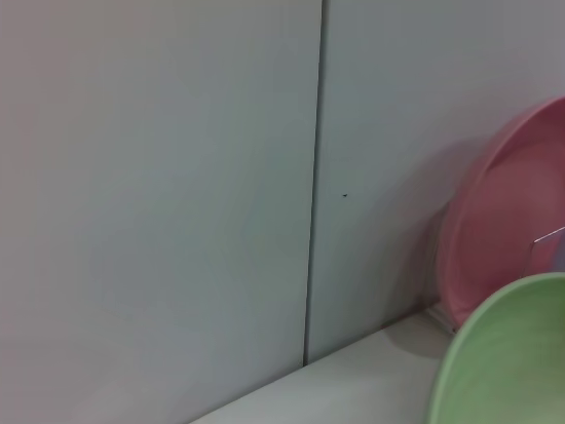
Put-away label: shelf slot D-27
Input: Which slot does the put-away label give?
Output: D-27
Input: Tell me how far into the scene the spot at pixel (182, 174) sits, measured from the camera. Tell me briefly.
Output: Roughly 0.334 meters from the viewpoint.
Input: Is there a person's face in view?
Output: No, there isn't.
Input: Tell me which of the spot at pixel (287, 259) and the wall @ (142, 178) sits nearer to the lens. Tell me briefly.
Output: Looks like the wall @ (142, 178).
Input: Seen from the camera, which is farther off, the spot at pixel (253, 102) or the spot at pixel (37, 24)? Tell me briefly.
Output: Looks like the spot at pixel (253, 102).
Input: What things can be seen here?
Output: Grey-white panels, white surface, pink round object, green rounded object
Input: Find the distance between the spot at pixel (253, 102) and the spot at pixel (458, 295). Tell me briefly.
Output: roughly 0.215 meters
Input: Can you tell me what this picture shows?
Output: A pink round dish-like object and a pale green rounded one sit at the right on a white surface, in front of plain grey-white panels with a dark seam between them.
